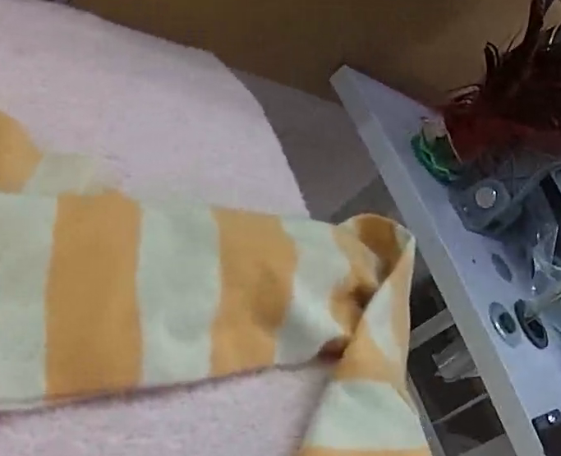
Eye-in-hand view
- Depth reading at the pink towel-covered table located at 121,454? Measure in inches.
= 5.4
- Answer this for the image: the surface at 406,85 closer to the camera than the surface at 169,6? True or false?
= false
- How far does the surface at 409,449 lie from the point of view of this shot? Measure in inches.
= 7.6
- distance the surface at 169,6 and the pink towel-covered table located at 121,454
Measure in inches.
= 8.6
- the camera and the surface at 218,312 more than 10 inches apart? True or false?
= false
- How far are the surface at 218,312 and the surface at 409,449 from each other? Measure in inches.
= 3.2
- Is the distance from the camera to the surface at 75,76 smaller than the distance from the camera to the surface at 552,59? True or false?
= true
